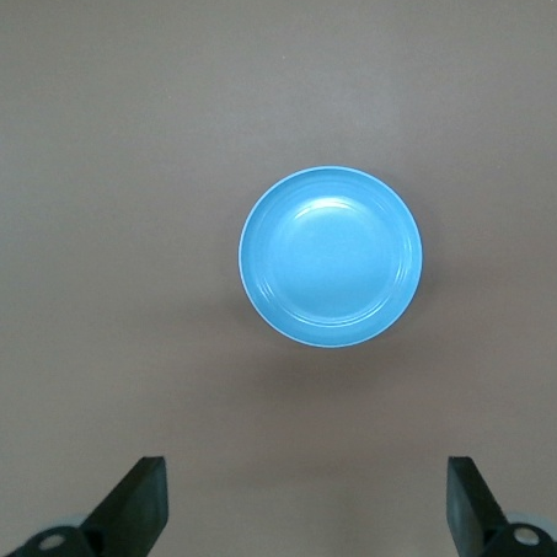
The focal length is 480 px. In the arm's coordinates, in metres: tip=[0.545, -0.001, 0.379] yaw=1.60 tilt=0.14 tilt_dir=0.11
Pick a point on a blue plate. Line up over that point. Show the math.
Blue plate: at (330, 247)
Spot straight below the gripper: (324, 266)
Offset right in the image: about 0.007 m
Offset up in the image: about 0.020 m
Image right, in the arm's axes = (cos(yaw), sin(yaw)) = (cos(1.60), sin(1.60)) = (-0.029, 1.000)
Image up, in the arm's axes = (-sin(yaw), cos(yaw)) = (-1.000, -0.029)
Move = offset right * image right + offset up * image up = 0.007 * (-0.029, 1.000) + 0.020 * (-1.000, -0.029) = (-0.020, 0.006) m
Target = tip + move = (0.545, -0.001) + (-0.020, 0.006) = (0.525, 0.005) m
Distance to move = sqrt((-0.020)^2 + 0.006^2) = 0.021 m
Already lined up (within 0.02 m)? 0.021 >= 0.02, so no
